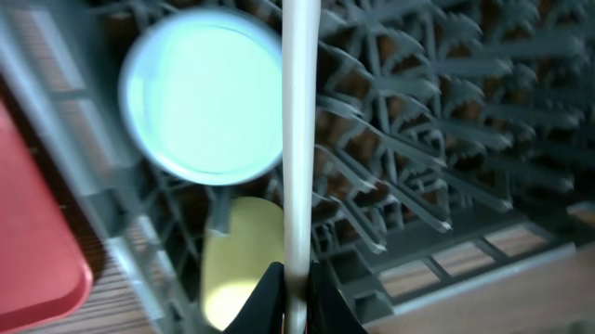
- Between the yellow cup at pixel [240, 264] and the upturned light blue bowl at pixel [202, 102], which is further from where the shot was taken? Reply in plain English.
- From the camera's viewpoint, the farther of the upturned light blue bowl at pixel [202, 102] and the yellow cup at pixel [240, 264] is the yellow cup.
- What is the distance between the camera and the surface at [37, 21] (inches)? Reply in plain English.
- From where the picture was taken, the surface at [37, 21] is about 6.1in away.
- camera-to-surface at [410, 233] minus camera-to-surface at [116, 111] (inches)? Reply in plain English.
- The camera's distance to the surface at [410, 233] is greater than its distance to the surface at [116, 111] by 3.3in.
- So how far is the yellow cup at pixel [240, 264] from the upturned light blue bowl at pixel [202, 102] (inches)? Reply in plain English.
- A string stretched from the yellow cup at pixel [240, 264] to the upturned light blue bowl at pixel [202, 102] would measure 4.1in.
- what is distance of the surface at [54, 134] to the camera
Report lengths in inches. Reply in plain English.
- Measured from the camera, the surface at [54, 134] is 6.0in away.
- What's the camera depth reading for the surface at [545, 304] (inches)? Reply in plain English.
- From the lens, the surface at [545, 304] is about 16.2in away.
